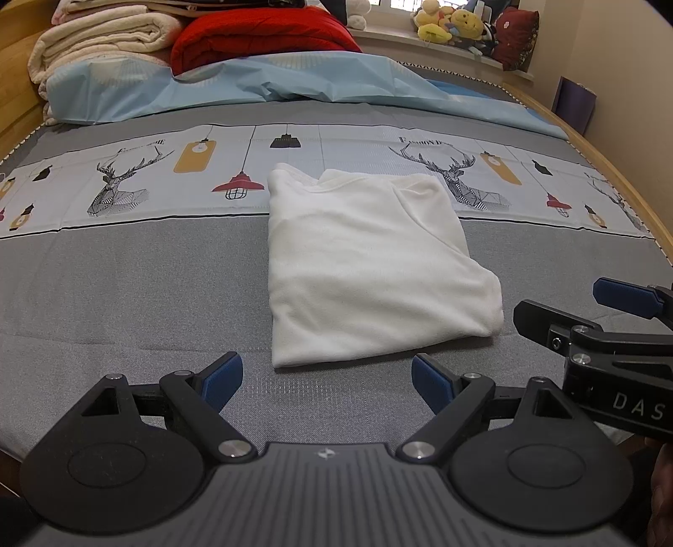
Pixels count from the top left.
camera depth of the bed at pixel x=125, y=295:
12.3 inches
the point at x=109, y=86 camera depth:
23.7 inches
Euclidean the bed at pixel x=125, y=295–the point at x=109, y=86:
30.0 inches
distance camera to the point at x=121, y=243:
14.3 inches
